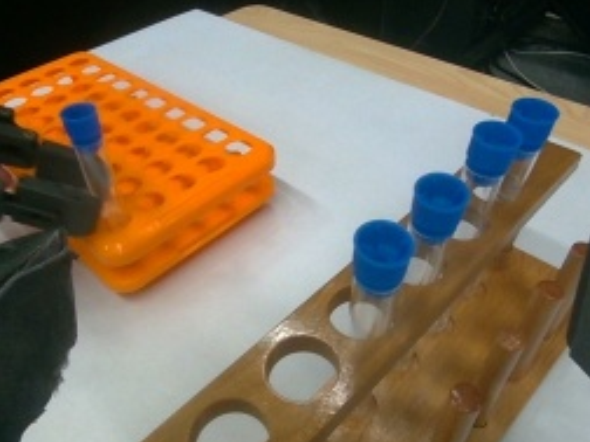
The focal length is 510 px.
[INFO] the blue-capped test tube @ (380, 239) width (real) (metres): 0.013
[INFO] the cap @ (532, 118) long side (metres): 0.019
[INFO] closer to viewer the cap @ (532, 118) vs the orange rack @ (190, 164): cap
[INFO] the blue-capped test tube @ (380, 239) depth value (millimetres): 143
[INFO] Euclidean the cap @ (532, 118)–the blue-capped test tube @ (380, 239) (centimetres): 8.5
